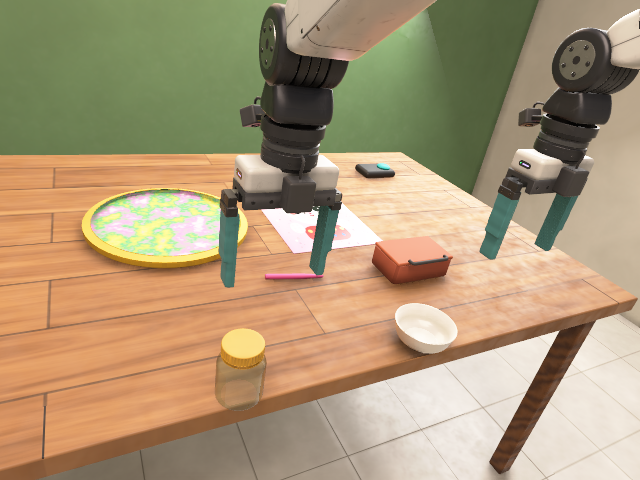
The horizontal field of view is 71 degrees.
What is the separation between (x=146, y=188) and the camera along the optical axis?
4.046 ft

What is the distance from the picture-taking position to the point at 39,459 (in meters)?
0.546

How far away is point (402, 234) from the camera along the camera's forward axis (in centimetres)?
122.9

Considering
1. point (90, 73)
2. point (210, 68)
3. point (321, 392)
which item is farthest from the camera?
point (210, 68)

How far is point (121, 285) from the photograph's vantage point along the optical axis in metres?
0.855

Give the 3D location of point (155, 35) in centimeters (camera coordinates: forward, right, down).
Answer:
(191.4, -70.5, -87.6)

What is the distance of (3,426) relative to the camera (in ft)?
1.883

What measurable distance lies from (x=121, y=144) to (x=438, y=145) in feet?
6.278

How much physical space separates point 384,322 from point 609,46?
0.571 meters

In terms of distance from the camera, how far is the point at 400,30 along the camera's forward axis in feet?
7.880

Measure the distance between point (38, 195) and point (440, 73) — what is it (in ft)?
7.458

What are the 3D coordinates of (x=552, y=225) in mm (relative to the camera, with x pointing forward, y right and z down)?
(684, 356, -22)

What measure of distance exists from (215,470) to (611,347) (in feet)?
6.341

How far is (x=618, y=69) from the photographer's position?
52.0 centimetres

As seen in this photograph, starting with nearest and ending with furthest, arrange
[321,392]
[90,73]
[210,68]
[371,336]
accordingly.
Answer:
1. [321,392]
2. [371,336]
3. [90,73]
4. [210,68]

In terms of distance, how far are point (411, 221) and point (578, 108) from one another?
77.9 centimetres

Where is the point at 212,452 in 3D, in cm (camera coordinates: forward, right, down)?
(138.3, -33.3, 65.8)

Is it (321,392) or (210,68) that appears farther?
(210,68)

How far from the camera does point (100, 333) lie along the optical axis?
0.739 metres

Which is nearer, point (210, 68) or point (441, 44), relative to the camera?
point (210, 68)

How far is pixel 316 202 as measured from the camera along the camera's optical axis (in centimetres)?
51.5

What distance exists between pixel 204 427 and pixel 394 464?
3.288 feet

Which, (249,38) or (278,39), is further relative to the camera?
(249,38)
